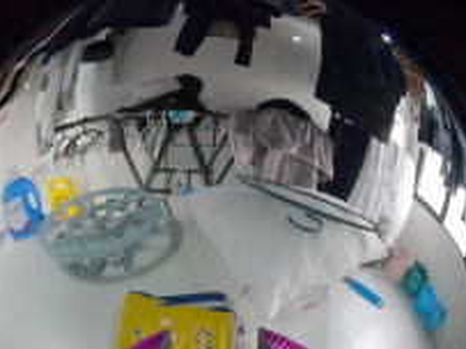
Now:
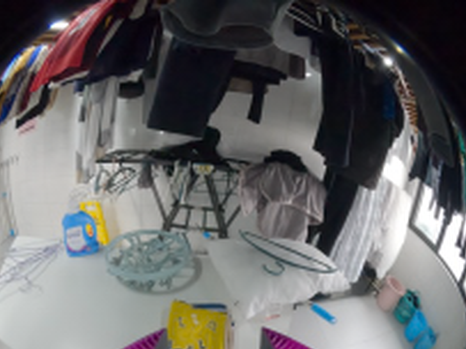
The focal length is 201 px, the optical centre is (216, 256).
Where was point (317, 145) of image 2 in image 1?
[319, 94]
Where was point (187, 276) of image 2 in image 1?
[158, 248]
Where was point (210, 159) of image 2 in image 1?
[190, 106]
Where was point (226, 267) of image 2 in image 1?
[221, 226]
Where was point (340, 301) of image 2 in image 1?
hidden
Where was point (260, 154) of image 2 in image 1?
[251, 108]
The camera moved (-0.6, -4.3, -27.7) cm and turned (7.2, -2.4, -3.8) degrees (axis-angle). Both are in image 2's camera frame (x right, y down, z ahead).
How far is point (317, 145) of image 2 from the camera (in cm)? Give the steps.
Same point in image 1: (319, 94)
Lens distortion: too large to triangulate
Depth by eye: about 106.4 cm
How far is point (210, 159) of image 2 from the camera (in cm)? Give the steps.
Same point in image 1: (190, 106)
Lens distortion: too large to triangulate
Depth by eye: about 120.1 cm
